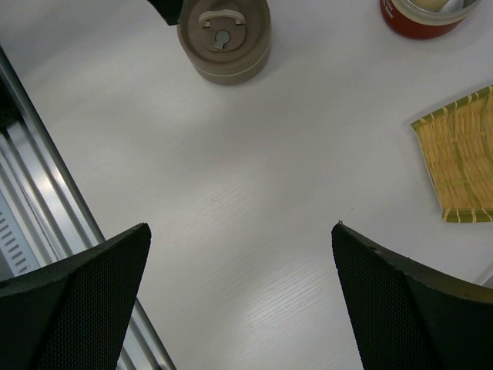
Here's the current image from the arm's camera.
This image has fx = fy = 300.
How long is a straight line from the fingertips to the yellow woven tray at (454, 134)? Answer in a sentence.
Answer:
The yellow woven tray at (454, 134) is located 0.351 meters from the end effector's fingertips.
